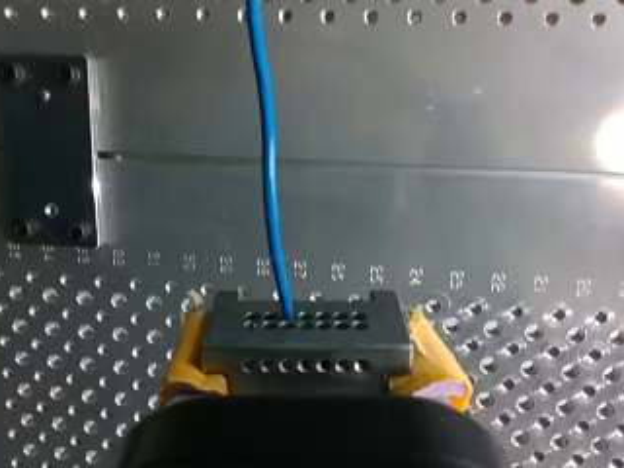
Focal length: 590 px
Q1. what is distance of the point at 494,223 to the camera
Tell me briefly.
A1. Estimated at 29.1 cm.

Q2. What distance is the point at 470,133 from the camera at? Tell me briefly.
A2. 28.3 cm.

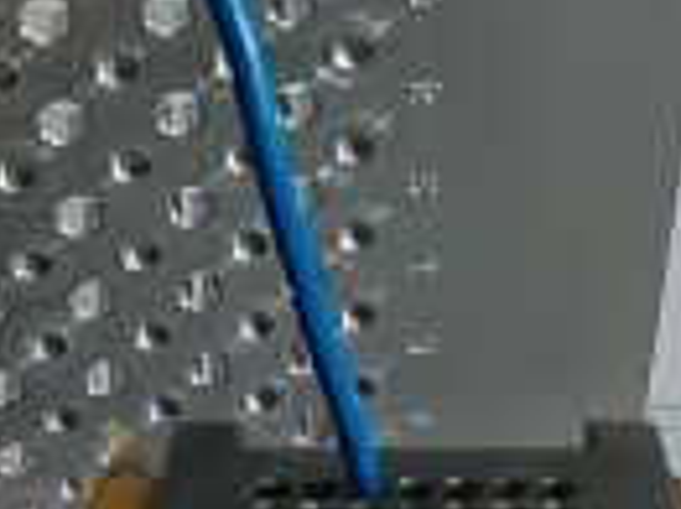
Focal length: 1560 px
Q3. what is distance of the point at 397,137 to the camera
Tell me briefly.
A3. Estimated at 27.8 cm.

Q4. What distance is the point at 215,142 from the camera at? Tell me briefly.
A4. 27.4 cm.

